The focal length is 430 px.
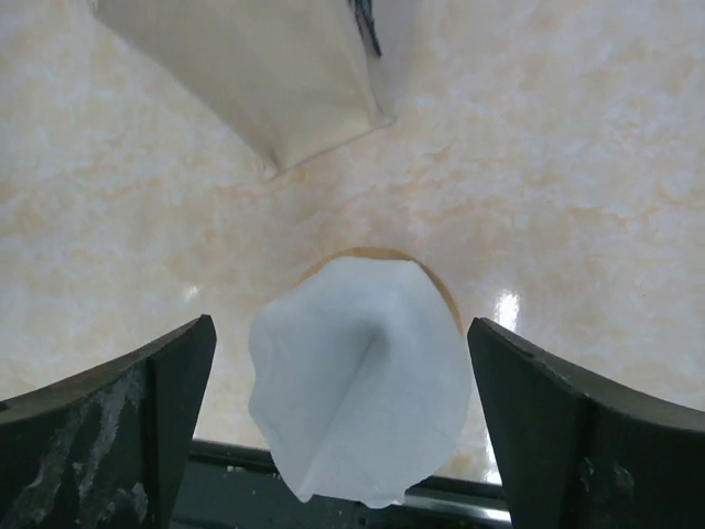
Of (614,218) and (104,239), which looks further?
(104,239)

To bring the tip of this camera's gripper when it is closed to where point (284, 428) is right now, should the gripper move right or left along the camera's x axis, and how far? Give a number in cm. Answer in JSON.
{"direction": "left", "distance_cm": 2.7}

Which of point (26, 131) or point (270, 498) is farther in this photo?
point (26, 131)

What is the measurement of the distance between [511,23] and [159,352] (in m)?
0.449

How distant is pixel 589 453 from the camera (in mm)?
77

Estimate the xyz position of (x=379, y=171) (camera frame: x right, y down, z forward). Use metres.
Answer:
(0.027, -0.095, 0.424)

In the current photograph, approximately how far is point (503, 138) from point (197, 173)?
311 millimetres

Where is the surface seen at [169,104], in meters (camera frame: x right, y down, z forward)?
(-0.199, -0.178, 0.464)

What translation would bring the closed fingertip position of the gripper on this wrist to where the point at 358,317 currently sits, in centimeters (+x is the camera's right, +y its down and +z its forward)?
(0.7, 0.8, 9.2)

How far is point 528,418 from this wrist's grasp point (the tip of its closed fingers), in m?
0.067

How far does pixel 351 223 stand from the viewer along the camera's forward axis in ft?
1.396

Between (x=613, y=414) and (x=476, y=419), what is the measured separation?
354 millimetres

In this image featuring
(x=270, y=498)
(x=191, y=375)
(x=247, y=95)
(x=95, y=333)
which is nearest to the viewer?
(x=191, y=375)

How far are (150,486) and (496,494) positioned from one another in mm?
376

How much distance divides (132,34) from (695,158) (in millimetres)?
450

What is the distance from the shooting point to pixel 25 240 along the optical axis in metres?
0.481

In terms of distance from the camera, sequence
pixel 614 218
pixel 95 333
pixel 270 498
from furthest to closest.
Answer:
pixel 95 333 > pixel 270 498 > pixel 614 218

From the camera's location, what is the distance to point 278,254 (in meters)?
0.435

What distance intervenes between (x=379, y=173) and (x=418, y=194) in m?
0.043

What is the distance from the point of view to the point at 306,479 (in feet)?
0.638

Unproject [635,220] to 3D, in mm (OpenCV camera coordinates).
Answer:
(255, -43, 386)

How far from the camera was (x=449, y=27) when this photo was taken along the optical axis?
1.385ft

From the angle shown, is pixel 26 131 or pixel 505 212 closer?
pixel 505 212

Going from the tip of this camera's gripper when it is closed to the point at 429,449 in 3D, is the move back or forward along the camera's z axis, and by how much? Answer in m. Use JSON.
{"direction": "forward", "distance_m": 0.043}

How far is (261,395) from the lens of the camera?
0.644 ft

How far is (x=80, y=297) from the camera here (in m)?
0.467

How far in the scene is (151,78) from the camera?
0.469 m
